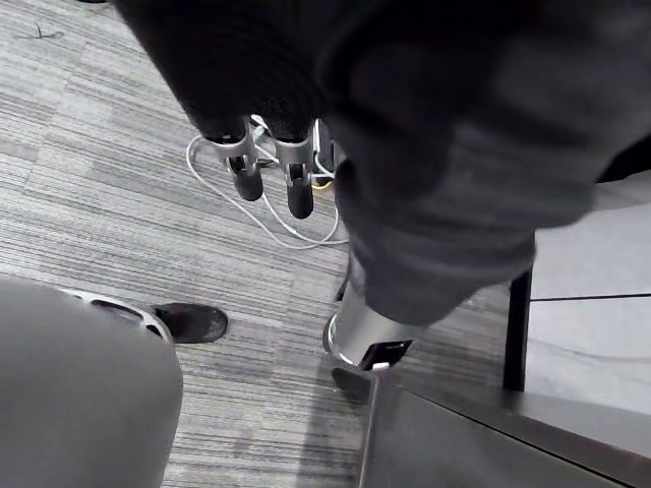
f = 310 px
- Of pixel column 98, row 150 and pixel column 142, row 374, which is a longer way from the camera?
- pixel column 98, row 150
- Where along the depth axis is pixel column 286, row 360, counting from the camera in centimeters?
- 63.3cm
- How far back from the lens is pixel column 625, row 469 in centimeters?
- 16.5cm
- Estimate, in the real 3D scene, the distance from pixel column 286, row 360 to pixel column 51, row 89. (Unit: centimeters)
- 68.1cm
- Is pixel column 502, row 344 out past 50cm from the camera?
- yes
- Give me the depth of pixel column 51, row 89. (Unit: centimeters)
- 56.7cm
